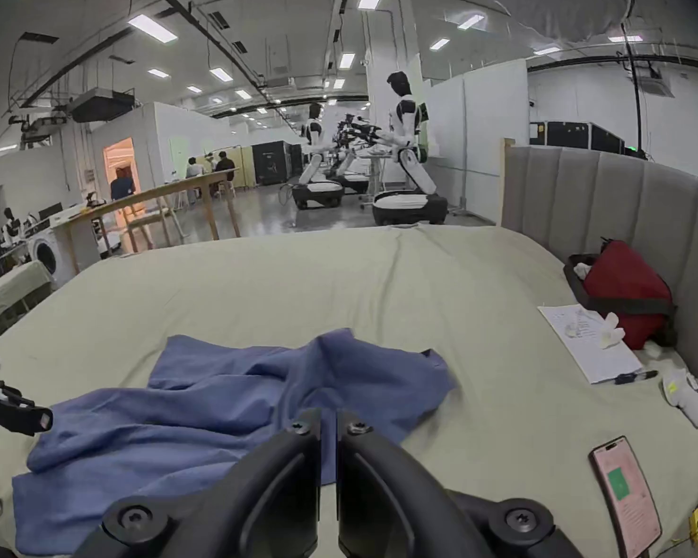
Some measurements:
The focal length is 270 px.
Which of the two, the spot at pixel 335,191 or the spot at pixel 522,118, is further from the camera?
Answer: the spot at pixel 335,191
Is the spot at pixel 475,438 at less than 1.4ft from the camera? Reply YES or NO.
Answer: YES
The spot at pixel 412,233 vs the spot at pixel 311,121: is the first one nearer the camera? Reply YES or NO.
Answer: YES
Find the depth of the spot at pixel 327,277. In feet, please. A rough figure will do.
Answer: 2ft
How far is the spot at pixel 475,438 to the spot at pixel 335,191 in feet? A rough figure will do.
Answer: 12ft
